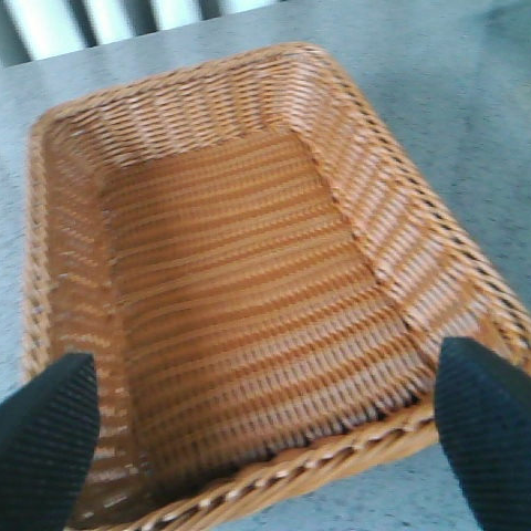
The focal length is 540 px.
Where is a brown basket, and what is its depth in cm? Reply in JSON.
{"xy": [261, 271], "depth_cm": 36.6}
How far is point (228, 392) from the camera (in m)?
0.310
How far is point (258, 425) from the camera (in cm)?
29.5
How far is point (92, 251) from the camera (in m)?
0.376
